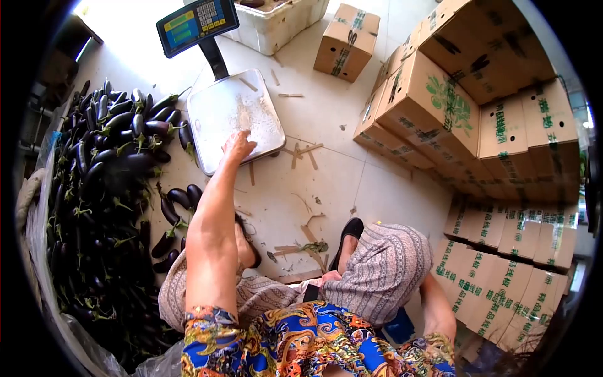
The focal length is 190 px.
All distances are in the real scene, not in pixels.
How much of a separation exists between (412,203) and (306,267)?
52.0cm

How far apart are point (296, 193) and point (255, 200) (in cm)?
14.9

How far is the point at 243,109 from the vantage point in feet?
1.906

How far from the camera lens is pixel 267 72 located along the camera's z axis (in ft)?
2.216

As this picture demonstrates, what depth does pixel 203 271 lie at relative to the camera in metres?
0.217

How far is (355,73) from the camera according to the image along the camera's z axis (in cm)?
62.1

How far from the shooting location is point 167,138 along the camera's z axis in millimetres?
582

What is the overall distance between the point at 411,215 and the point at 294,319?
68.2 centimetres

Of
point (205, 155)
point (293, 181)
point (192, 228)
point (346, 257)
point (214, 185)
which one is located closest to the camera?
point (192, 228)

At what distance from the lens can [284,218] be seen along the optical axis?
0.687 meters

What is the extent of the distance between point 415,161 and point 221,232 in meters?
0.652

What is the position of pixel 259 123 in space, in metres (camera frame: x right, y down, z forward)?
(-0.156, -0.217, 0.587)

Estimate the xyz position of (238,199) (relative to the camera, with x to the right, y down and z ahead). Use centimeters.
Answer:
(-25.1, 3.1, 67.0)

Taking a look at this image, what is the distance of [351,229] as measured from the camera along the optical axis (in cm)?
68.8

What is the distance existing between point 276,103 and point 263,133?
0.180 metres

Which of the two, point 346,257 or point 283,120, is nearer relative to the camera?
point 346,257

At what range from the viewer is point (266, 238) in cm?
68.1

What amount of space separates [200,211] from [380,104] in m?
0.557

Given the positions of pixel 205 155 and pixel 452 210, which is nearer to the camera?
pixel 205 155

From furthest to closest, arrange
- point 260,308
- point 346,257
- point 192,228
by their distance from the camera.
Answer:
point 346,257 → point 260,308 → point 192,228

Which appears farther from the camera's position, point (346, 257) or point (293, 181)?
point (293, 181)

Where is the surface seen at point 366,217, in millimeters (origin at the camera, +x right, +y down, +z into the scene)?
(231, 106, 724)

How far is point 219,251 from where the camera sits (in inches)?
9.94
